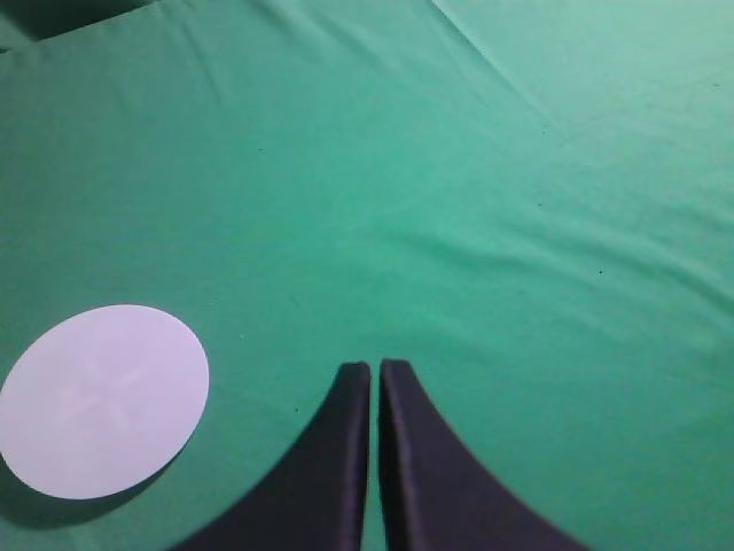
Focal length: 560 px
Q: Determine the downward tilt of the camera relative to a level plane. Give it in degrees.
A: 58
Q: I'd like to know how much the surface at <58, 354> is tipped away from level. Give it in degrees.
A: 9
